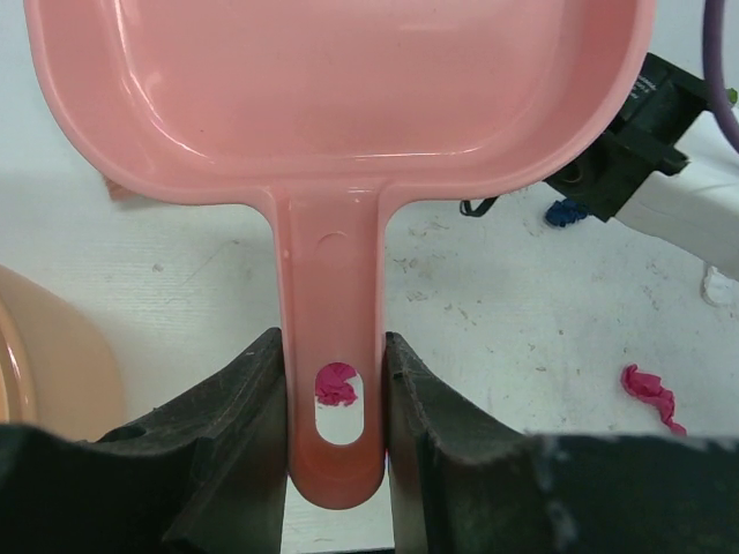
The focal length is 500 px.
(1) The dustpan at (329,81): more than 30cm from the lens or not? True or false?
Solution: false
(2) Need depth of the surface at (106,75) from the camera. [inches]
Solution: 5.0
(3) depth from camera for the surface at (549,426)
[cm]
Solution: 49.6
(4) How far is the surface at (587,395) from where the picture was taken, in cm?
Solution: 51.1
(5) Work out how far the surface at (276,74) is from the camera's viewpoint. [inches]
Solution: 5.4
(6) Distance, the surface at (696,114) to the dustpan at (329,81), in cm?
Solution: 21.8
